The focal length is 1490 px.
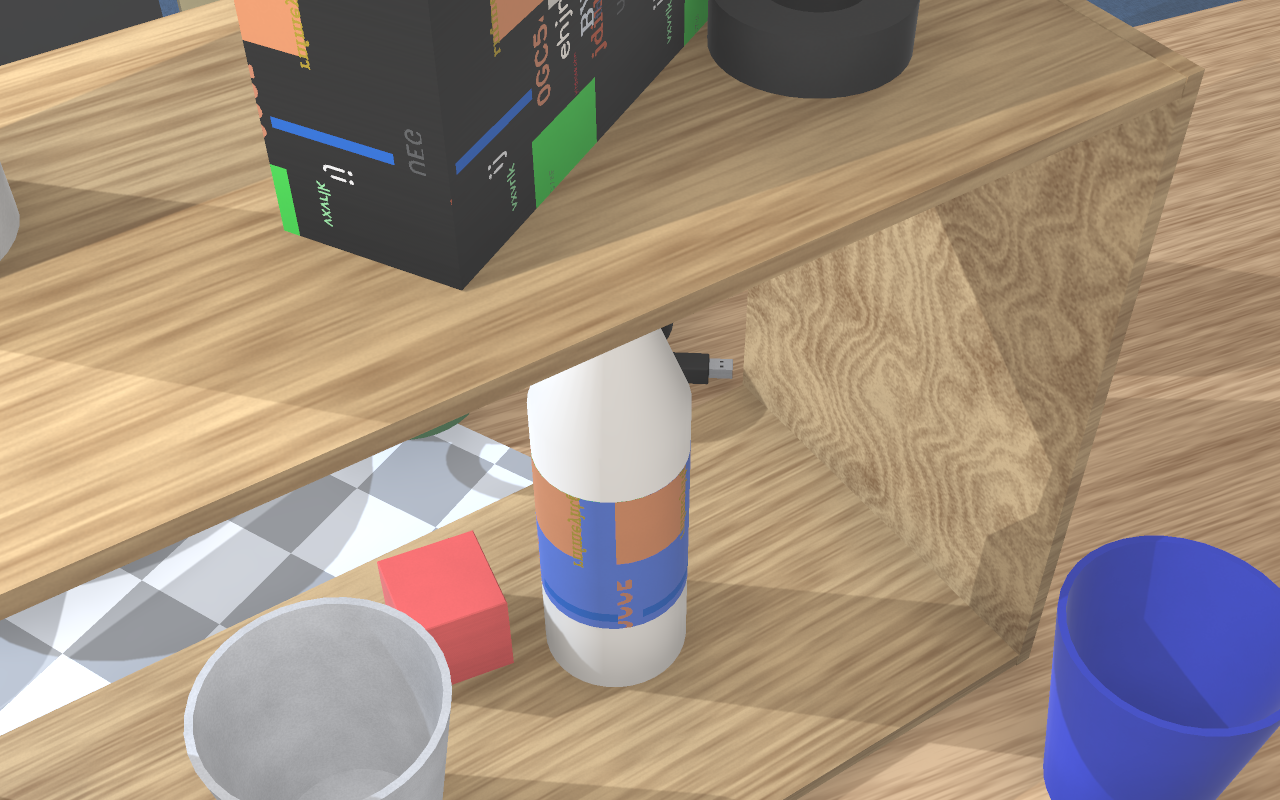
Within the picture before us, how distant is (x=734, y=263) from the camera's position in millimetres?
370

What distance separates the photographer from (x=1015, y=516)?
58.8cm

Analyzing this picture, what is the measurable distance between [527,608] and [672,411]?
0.160 meters

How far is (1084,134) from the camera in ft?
1.368

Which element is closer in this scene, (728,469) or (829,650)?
(829,650)

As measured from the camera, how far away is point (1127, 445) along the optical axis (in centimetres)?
72.4

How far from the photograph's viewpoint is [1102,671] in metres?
0.591

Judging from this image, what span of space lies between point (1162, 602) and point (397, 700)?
293 millimetres

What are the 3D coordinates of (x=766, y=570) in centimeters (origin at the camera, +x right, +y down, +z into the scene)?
(5.6, 7.6, 65.9)

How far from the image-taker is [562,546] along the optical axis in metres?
0.562

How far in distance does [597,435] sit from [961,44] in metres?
0.177

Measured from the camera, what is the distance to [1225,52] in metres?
0.977

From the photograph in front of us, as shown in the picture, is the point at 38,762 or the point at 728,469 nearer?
the point at 38,762

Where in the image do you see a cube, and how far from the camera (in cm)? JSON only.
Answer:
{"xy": [453, 602], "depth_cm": 59.5}

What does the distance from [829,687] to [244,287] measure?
13.35 inches

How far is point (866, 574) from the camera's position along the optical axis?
0.657 meters

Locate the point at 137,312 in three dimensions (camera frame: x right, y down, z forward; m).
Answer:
(-0.121, -0.021, 0.358)
